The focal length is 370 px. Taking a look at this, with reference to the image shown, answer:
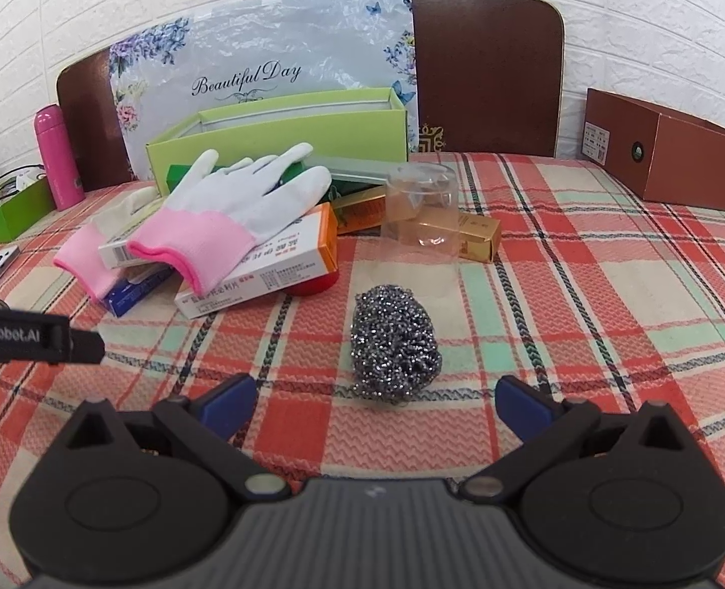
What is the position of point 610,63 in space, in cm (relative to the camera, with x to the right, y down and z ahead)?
(37.5, -35.2, 39.1)

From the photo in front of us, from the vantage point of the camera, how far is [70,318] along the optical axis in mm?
255

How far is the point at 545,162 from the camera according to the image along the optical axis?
0.428m

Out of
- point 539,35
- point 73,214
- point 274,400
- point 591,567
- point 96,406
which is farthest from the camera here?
point 73,214

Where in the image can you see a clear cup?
(421, 212)

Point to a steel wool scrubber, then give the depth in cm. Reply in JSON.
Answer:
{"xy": [393, 343], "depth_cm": 17.1}

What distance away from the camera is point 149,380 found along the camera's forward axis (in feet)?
0.650

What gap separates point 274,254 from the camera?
229mm

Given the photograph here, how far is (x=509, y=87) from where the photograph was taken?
1.399 feet

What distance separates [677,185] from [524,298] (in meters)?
0.309

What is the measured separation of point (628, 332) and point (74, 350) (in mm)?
331

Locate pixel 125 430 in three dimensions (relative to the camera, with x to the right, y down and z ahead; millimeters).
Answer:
(-53, 30, 66)

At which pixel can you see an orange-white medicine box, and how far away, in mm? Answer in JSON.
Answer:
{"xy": [278, 267], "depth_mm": 223}

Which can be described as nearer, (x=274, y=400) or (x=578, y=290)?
(x=274, y=400)

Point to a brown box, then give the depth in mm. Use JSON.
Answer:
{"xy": [675, 157], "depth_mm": 296}

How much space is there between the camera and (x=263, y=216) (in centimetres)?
24.8

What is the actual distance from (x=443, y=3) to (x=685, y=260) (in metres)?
0.420

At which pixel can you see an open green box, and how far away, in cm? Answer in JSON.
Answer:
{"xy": [283, 129], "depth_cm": 33.2}

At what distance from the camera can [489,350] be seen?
207 millimetres

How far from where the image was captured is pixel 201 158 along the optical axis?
0.955 feet

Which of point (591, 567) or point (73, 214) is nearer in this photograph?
point (591, 567)

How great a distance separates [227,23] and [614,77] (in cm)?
58.0
